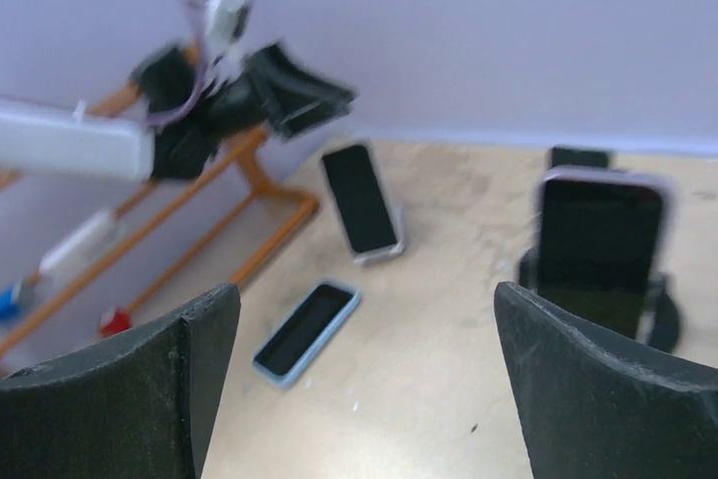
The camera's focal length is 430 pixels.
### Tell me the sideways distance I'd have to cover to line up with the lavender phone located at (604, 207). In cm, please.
13.9cm right

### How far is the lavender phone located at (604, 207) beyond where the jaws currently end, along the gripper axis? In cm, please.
~9.5cm

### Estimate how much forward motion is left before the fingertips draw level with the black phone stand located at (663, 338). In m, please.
~0.088m

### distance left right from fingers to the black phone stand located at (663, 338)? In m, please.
0.255m right

